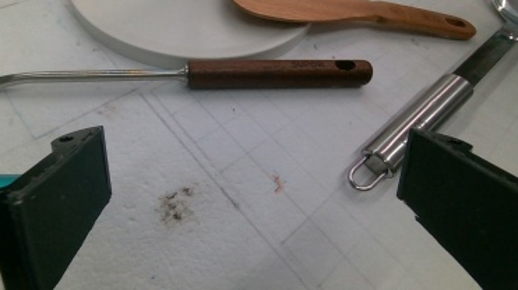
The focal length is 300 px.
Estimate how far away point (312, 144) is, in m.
0.18
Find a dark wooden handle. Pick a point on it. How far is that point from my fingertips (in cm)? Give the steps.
Where the fingertips would meet: at (249, 142), depth ~ 11.4 cm
Dark wooden handle: at (215, 74), depth ~ 18.9 cm
Forward = object depth - fingertip depth = 18.9 - 11.4 = 7.5 cm
Right of the fingertips ~ -1.5 cm
Down from the fingertips ~ -3.7 cm
Straight-line distance = sqrt(forward**2 + right**2 + down**2) = sqrt(7.5**2 + (-1.5)**2 + (-3.7)**2) = 8.5 cm
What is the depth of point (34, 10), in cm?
22.8
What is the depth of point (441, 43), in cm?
25.7
